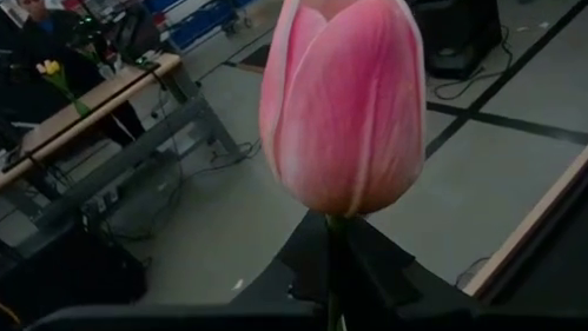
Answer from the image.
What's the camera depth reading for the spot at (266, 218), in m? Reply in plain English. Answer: Its depth is about 2.15m.
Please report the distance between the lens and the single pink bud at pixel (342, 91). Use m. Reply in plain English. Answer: 0.08m from the camera.
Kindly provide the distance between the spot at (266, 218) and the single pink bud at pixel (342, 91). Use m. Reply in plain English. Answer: Best guess: 2.09m.
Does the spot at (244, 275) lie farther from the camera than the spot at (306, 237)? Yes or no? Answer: yes
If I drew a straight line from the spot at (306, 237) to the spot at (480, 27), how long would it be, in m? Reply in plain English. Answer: My estimate is 2.59m.
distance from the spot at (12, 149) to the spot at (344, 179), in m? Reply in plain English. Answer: My estimate is 2.86m.
